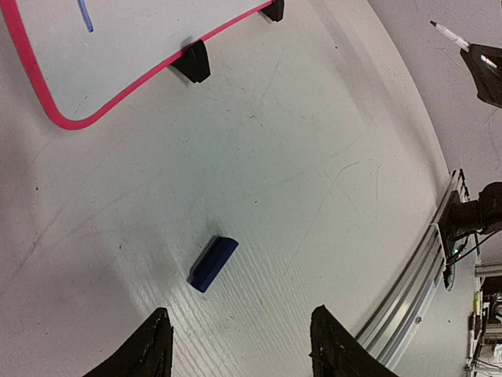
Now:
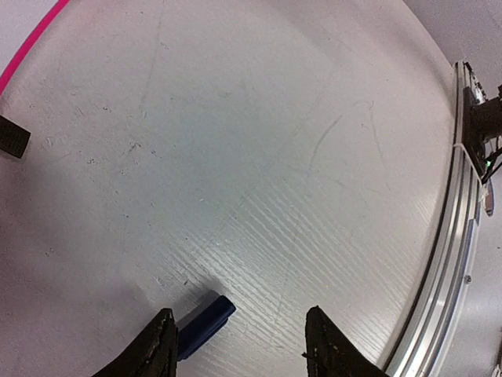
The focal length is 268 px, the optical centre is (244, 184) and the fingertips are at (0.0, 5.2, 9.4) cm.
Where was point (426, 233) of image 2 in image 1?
[394, 268]
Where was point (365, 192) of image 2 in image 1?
[361, 212]
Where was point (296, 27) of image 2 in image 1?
[351, 97]
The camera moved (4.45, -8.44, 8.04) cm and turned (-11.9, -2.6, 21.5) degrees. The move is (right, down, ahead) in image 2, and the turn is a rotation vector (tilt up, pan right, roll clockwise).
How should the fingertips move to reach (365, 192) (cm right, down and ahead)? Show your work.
Match in image 1: (361, 212)
Lens distortion: small
With the camera's turn undone = (361, 212) rotated by (11.9, 2.6, -21.5) degrees = (369, 108)
Disparity in y = 108 - 192 = -84 px
Pixels from centre = 108 - 184 = -76 px
Depth = (focal length * move down - pixels from centre * move ahead) / disparity = (268 * (-8.44) - (-76) * 8.04) / (-84) = (-2261.92 - (-611.04)) / (-84) = -1650.88 / (-84) = 19.7 cm
Right of the camera: about 9.5 cm
Down from the camera: about 0.6 cm
From the fingertips = (right, down, depth) - fingertips = (9.5, 0.6, 19.7) - (0.0, 5.2, 9.4) = (9.5, -4.6, 10.3) cm
Between the fingers? no
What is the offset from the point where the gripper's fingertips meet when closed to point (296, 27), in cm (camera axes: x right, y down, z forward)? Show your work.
Match in image 1: (351, 97)
Lens distortion: too large to triangulate
Estimated depth: about 20.6 cm
Right of the camera: about 4.6 cm
Down from the camera: about -13.8 cm
From the fingertips = (right, down, depth) - fingertips = (4.6, -13.8, 20.6) - (0.0, 5.2, 9.4) = (4.6, -19.0, 11.2) cm
Between the fingers? no
